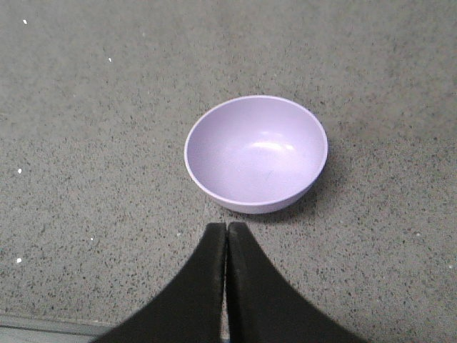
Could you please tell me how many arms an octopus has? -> Eight arms.
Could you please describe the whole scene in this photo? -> A light purple bowl sits on a speckled grey surface, and it looks empty. A dark, pointed shape, probably part of the gripper, reaches up from the bottom edge of the view.
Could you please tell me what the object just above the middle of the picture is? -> A light purple bowl.
What's the straight-line gap from fingertip to the purple bowl at (x=255, y=152)? Round it. -> approx. 27 centimeters
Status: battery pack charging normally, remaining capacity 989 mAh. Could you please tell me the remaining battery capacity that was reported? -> The reported remaining capacity is 989 mAh.
